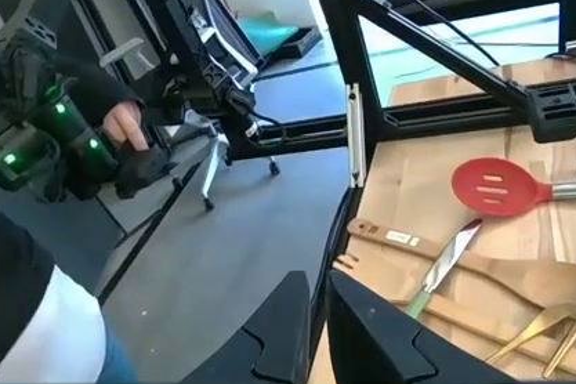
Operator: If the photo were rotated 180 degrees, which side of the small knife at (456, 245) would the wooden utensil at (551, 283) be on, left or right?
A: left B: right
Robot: A
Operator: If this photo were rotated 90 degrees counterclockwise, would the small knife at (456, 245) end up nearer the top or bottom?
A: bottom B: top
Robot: B
